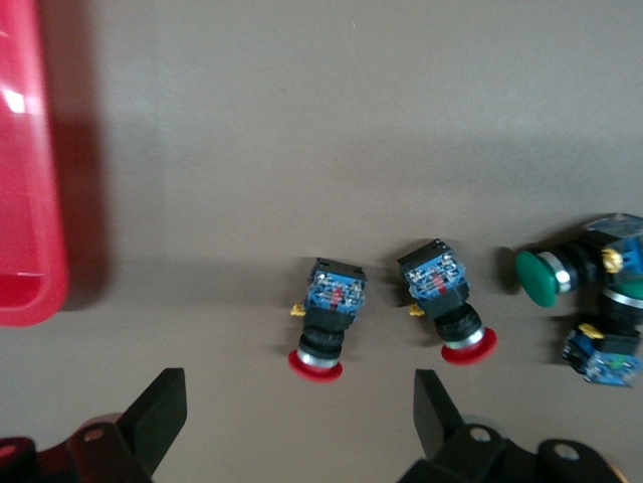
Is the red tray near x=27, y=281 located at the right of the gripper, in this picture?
no

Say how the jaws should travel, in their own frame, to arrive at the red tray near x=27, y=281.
left by 194 millimetres / up by 29 millimetres / forward by 103 millimetres

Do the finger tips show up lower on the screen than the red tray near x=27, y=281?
yes

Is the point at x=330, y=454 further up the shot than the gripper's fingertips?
no

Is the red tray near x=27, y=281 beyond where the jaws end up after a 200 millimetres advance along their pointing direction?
no

